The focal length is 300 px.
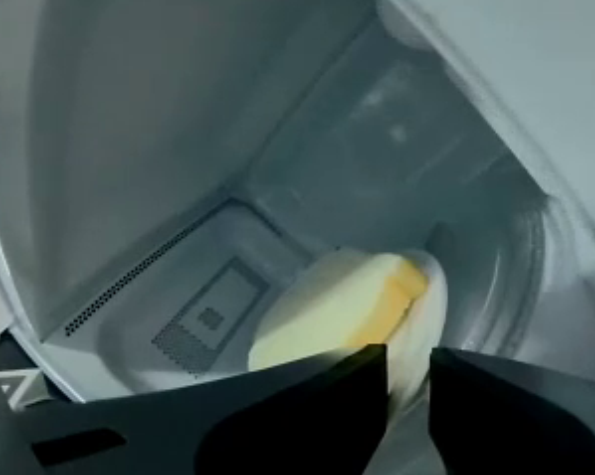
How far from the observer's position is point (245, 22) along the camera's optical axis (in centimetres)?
16.6

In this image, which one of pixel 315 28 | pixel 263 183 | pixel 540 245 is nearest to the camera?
pixel 540 245

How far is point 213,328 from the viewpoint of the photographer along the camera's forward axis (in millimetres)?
306

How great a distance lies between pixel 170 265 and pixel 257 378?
0.815 ft

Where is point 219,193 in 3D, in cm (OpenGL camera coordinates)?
(-8.6, 4.6, -34.6)

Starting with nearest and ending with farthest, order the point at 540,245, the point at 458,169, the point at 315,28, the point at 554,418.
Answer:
1. the point at 554,418
2. the point at 540,245
3. the point at 315,28
4. the point at 458,169

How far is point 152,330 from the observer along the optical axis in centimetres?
27.5

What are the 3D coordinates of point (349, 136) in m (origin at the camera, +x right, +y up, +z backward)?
(0.047, 0.100, -0.286)

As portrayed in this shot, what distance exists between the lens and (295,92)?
26.5 centimetres

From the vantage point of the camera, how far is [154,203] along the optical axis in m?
0.273

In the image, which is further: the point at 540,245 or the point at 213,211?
the point at 213,211

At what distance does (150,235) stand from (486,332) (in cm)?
27.9

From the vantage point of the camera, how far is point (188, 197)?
30.9 cm

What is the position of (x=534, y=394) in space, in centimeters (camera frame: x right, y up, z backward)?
(5.3, -4.1, -5.5)

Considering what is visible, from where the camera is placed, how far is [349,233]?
1.121 feet

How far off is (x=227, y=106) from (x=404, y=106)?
152 mm

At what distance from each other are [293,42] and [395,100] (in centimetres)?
10.3

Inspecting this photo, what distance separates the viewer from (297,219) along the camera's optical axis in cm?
36.6

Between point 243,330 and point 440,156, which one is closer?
point 440,156

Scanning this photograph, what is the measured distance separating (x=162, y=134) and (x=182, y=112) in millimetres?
21

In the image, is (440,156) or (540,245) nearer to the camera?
(540,245)

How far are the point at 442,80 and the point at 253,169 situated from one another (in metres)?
0.224

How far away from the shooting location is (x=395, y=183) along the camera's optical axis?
0.947ft
